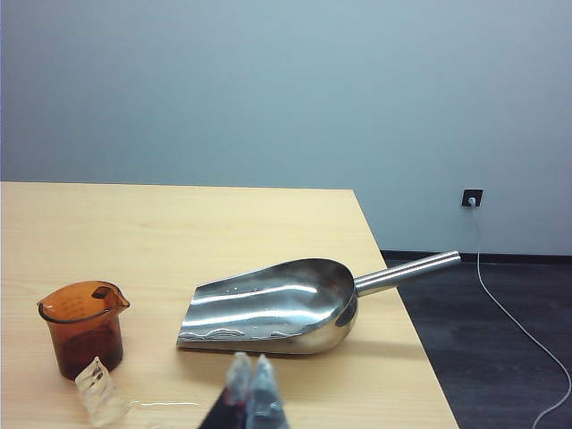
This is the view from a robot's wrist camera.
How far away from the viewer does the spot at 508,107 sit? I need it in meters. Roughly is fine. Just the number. 1.9
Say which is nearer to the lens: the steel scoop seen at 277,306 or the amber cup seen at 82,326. amber cup
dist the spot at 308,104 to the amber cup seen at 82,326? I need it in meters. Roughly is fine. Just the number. 1.6
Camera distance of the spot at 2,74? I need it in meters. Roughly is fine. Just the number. 1.7
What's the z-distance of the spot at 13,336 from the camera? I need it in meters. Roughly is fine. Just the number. 0.4
